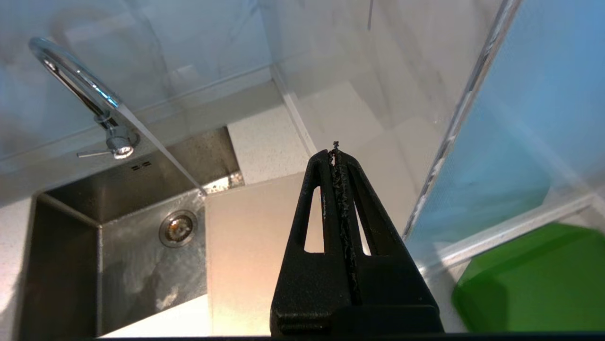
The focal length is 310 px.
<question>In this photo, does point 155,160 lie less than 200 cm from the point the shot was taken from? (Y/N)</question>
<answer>Y</answer>
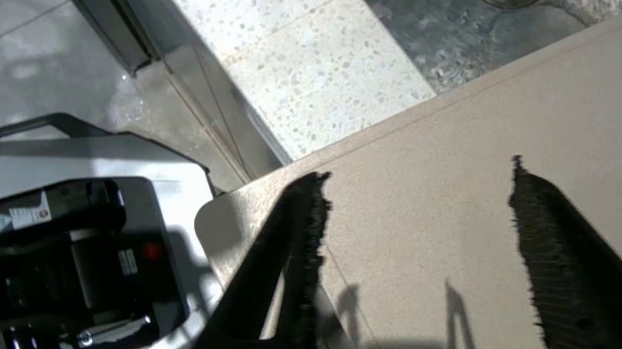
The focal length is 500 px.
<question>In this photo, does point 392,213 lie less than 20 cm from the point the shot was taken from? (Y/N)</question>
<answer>N</answer>
